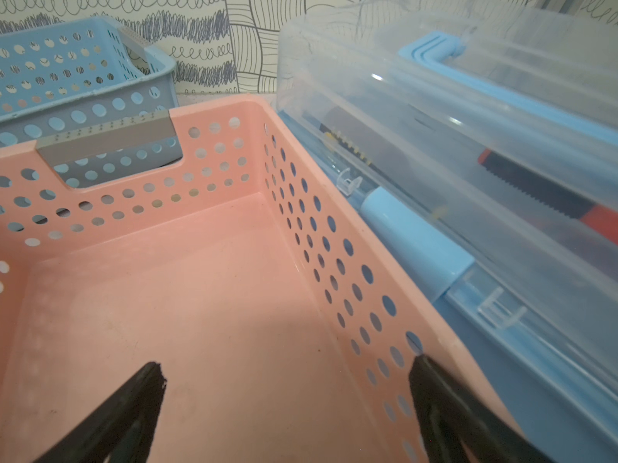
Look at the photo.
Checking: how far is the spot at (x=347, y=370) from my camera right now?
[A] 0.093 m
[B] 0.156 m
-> B
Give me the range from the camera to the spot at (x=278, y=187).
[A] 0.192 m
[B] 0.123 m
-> A
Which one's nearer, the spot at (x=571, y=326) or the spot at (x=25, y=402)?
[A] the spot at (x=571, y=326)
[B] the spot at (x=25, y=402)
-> A
